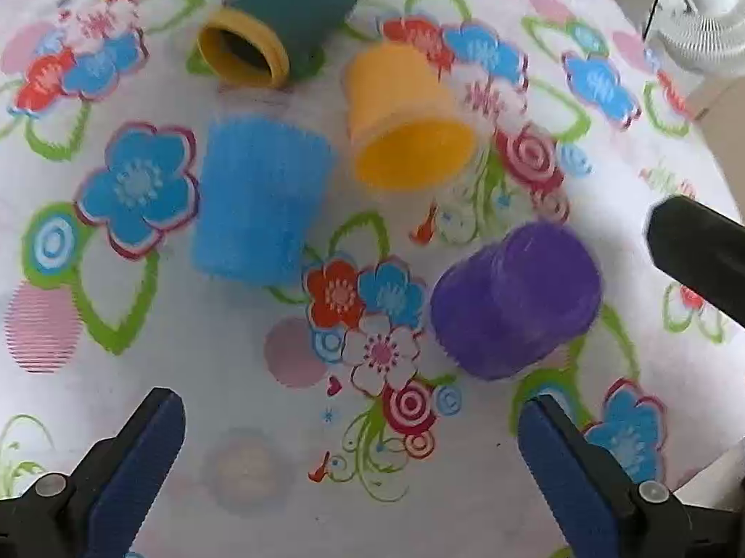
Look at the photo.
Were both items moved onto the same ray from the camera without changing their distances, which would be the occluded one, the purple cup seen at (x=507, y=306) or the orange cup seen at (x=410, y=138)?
the orange cup

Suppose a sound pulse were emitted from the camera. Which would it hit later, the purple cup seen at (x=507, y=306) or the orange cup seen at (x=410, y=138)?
the orange cup

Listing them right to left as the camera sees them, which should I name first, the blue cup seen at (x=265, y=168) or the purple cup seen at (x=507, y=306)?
the purple cup

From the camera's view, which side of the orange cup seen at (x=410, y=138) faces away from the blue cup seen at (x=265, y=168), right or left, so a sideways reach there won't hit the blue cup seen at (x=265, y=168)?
right

